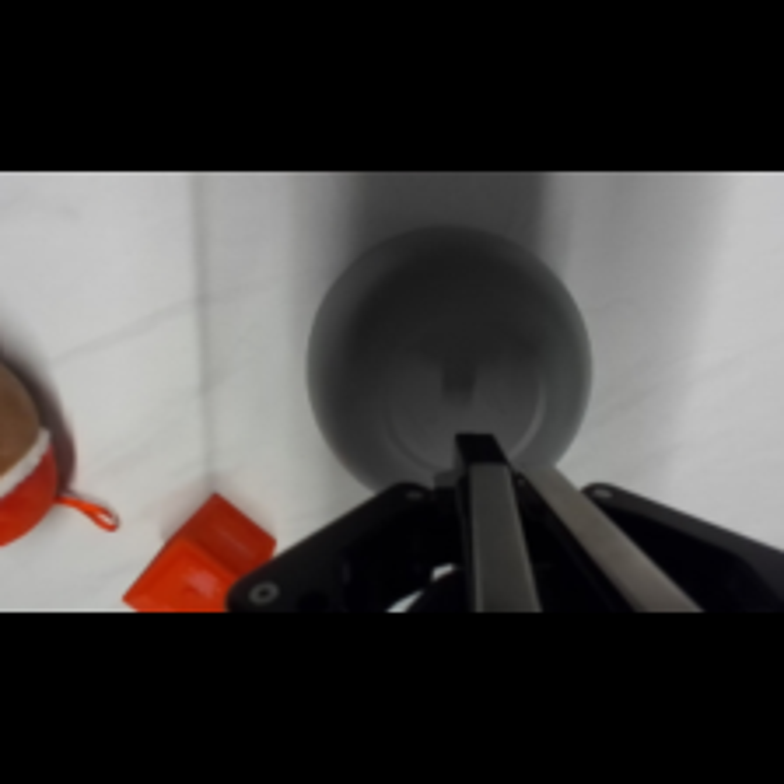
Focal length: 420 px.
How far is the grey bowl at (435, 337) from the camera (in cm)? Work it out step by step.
True span ≈ 15.3 cm
Edge pixels: (311, 377), (587, 330)
Span in pixels = sqrt((587 - 311)^2 + (377 - 330)^2) = 280 px
Depth = focal length * true span / span in pixels = 420 * 15.3 / 280 = 22.9 cm
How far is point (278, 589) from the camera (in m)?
0.083
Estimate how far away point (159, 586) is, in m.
0.248
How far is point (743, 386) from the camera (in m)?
0.289
